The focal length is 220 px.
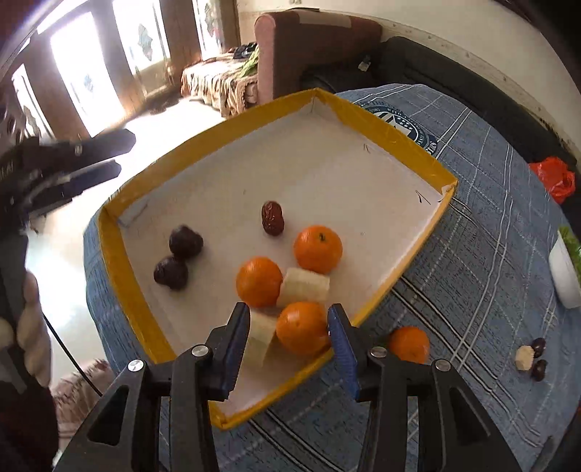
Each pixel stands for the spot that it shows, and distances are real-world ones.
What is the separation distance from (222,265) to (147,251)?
8.2 centimetres

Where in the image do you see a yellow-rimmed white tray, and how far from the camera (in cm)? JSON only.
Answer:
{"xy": [399, 138], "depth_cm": 21.7}

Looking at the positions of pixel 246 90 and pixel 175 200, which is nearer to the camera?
pixel 175 200

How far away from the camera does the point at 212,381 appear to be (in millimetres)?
63

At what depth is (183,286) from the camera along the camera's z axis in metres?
0.17

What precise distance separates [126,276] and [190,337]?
80 millimetres

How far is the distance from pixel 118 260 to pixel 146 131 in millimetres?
2300

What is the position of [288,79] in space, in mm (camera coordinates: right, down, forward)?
(6, -1007, 1026)

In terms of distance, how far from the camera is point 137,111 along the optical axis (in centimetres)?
187.2

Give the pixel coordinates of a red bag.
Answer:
(554,178)

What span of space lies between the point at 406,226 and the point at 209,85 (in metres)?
2.08

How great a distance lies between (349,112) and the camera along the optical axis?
245 mm

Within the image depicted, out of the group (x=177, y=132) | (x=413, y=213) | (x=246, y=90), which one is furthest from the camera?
(x=177, y=132)

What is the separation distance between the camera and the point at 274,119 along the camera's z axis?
0.26 metres

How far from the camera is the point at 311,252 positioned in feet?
0.51

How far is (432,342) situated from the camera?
0.496 ft

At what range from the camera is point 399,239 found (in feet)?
0.64

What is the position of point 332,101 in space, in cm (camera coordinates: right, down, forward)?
(6.2, -20.3, 24.9)

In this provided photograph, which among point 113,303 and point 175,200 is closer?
point 113,303

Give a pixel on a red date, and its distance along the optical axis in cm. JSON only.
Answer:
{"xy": [272, 218], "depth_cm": 18.2}
